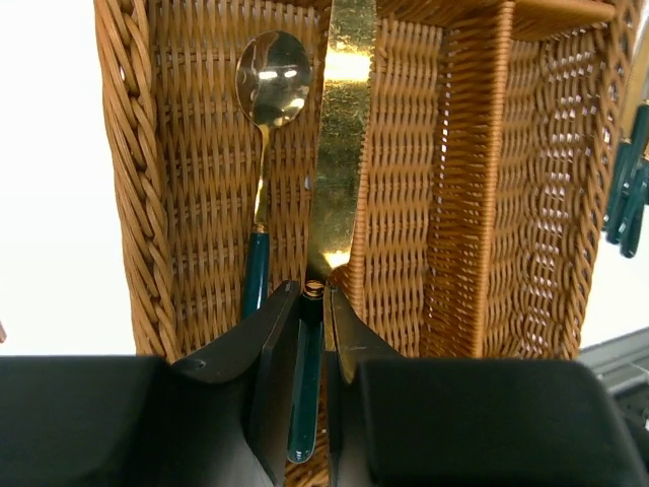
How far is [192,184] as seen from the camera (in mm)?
208

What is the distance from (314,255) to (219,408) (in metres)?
0.097

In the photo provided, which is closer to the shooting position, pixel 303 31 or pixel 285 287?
pixel 285 287

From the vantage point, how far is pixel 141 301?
159 mm

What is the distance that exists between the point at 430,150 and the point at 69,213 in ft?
0.699

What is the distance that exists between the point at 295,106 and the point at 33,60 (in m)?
0.117

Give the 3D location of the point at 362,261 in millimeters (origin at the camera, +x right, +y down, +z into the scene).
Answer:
(19, 7, 197)

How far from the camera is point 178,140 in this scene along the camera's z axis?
0.199 m

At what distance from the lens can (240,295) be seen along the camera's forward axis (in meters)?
0.230

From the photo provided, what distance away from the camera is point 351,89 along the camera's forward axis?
12.8 cm

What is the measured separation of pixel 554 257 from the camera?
29.5cm

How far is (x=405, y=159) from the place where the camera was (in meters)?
0.258

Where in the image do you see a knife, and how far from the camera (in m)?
[343, 152], 0.134 m

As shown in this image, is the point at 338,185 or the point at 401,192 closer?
the point at 338,185

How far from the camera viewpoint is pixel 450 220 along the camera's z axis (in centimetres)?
26.0

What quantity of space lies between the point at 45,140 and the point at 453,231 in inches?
9.01

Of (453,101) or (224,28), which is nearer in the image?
(224,28)

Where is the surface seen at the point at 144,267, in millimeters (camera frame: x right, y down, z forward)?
(-70, 8, 155)
